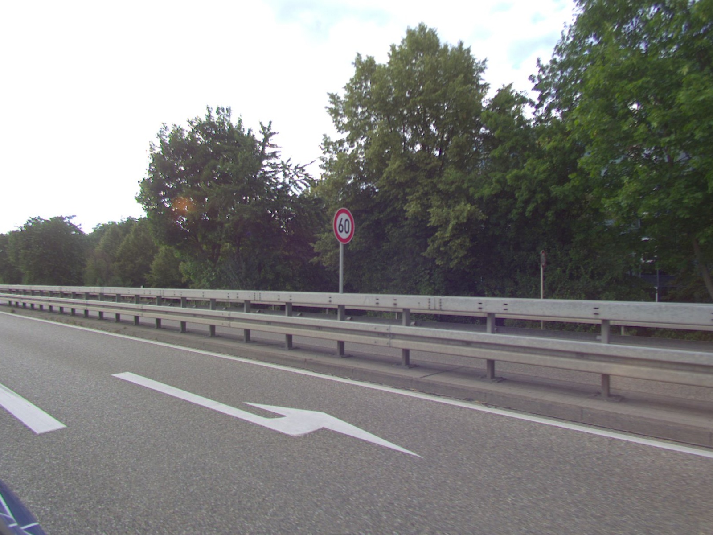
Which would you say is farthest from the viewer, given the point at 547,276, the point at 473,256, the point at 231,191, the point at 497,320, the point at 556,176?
the point at 231,191

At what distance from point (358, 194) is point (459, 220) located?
5.24 meters

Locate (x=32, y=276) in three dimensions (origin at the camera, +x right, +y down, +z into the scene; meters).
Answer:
(-43.63, 1.21, 58.93)

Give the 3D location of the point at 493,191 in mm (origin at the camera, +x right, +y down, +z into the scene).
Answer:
(5040, -2702, 16516)

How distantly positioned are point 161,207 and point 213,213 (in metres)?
4.71

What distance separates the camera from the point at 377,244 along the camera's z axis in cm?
2267

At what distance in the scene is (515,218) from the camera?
16240mm

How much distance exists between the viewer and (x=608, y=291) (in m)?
16.5

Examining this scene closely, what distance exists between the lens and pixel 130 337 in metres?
11.0

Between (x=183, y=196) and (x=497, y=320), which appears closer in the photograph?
(x=497, y=320)

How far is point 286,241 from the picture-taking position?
29536 millimetres

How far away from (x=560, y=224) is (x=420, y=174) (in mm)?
5795

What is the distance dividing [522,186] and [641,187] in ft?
12.5

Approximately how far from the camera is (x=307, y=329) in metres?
7.47

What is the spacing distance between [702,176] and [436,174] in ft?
29.8

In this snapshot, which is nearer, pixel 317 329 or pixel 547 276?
pixel 317 329

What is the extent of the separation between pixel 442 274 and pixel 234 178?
1377 cm

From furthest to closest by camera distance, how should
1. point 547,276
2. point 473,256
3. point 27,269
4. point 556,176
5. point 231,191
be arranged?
point 27,269
point 231,191
point 473,256
point 547,276
point 556,176

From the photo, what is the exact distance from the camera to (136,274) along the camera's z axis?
204ft

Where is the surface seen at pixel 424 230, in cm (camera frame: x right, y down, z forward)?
(298, -157, 1956)

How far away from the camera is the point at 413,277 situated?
67.9ft

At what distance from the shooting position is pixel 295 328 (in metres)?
7.75

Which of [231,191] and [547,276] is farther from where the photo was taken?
[231,191]
